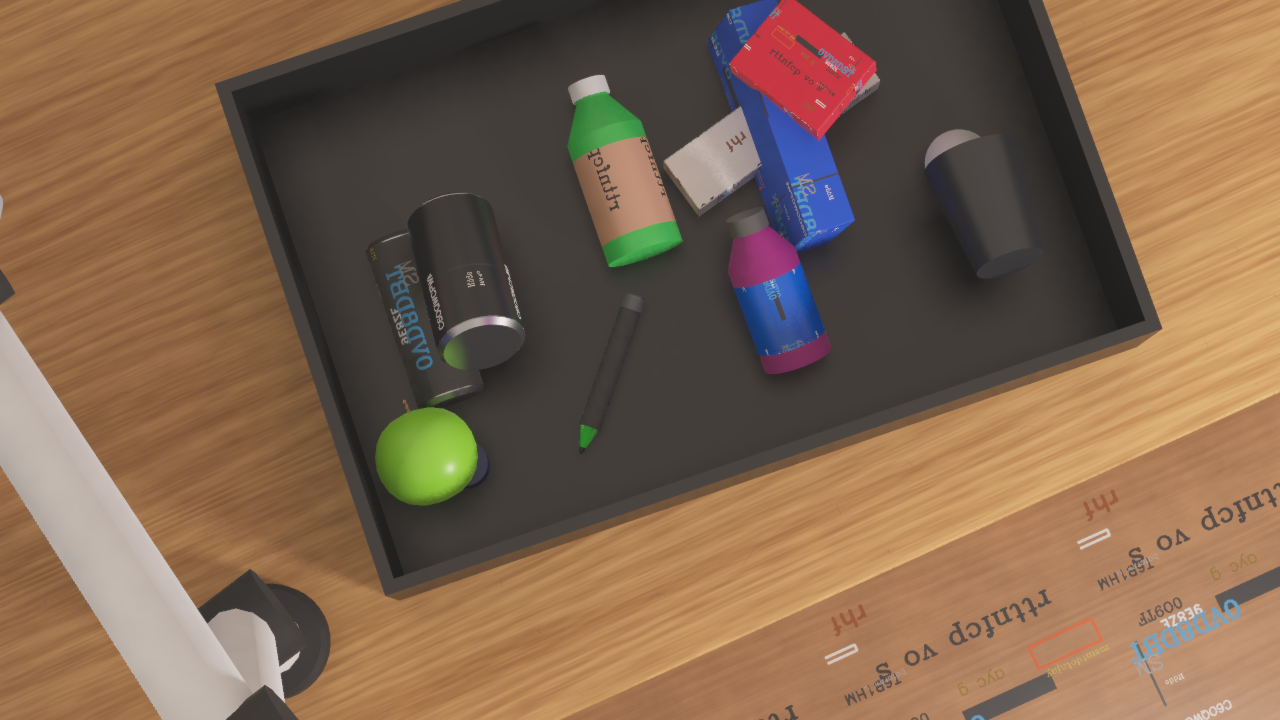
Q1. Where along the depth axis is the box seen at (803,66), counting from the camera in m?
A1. 2.2 m.

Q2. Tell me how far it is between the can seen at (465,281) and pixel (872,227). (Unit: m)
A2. Best guess: 0.3 m.

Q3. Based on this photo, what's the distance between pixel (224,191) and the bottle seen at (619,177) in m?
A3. It's about 0.3 m.

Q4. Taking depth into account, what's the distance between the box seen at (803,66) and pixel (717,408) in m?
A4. About 0.3 m, straight-line.

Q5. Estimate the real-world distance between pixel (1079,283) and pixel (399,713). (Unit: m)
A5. Somewhere around 0.6 m.

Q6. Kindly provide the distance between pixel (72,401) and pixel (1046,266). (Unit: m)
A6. Straight line: 0.8 m.

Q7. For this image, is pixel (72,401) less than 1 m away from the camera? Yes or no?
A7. No

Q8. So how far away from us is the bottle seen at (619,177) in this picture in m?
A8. Around 2.2 m.

